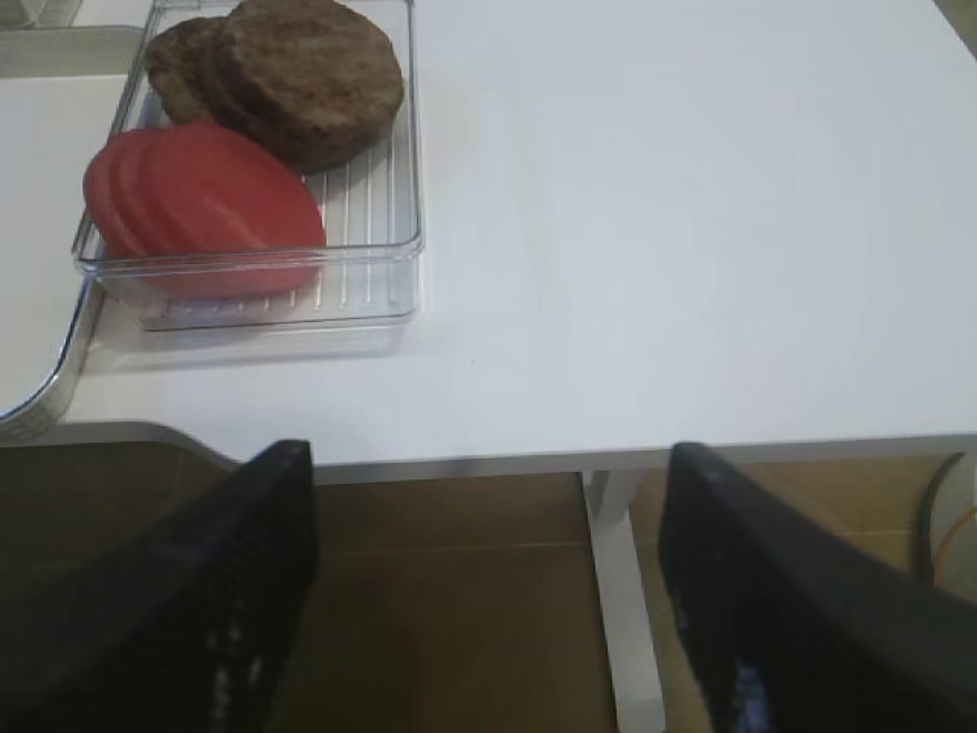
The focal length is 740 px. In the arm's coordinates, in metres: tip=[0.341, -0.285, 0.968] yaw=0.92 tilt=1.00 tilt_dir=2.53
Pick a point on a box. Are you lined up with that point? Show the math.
Box: at (383, 246)
Where the gripper would land if lowered straight down: (516, 692)
Error right in the image ≈ -0.051 m
Error up in the image ≈ 0.163 m
Image right, in the arm's axes = (cos(yaw), sin(yaw)) = (cos(0.92), sin(0.92)) = (0.606, 0.796)
Image up, in the arm's axes = (-sin(yaw), cos(yaw)) = (-0.796, 0.606)
Move = error right × image right + error up × image up = -0.051 × (0.606, 0.796) + 0.163 × (-0.796, 0.606) = (-0.161, 0.058) m
New position = tip + move = (0.341, -0.285) + (-0.161, 0.058) = (0.180, -0.227) m
Distance to move = √((-0.161)² + 0.058²) = 0.171 m
Lined up (within 0.02 m)? 0.171 ≥ 0.02, so no
